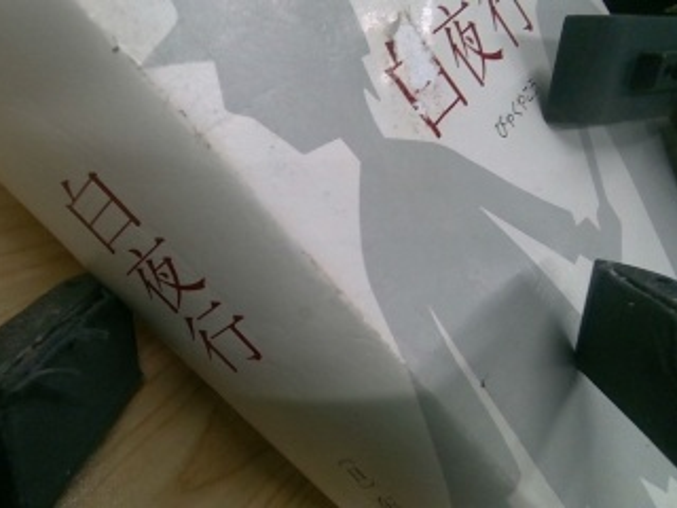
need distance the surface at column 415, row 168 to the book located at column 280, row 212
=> 27 mm.
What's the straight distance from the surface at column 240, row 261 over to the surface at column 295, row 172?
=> 14 mm.
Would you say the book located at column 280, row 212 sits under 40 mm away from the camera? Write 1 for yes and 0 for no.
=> 0
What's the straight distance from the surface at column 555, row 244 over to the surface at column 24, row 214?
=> 115 mm.
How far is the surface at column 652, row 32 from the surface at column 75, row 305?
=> 127 mm.
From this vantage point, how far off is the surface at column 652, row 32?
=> 104 mm.
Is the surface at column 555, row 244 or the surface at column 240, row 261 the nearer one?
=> The surface at column 240, row 261.
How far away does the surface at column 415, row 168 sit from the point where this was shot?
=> 75 mm.
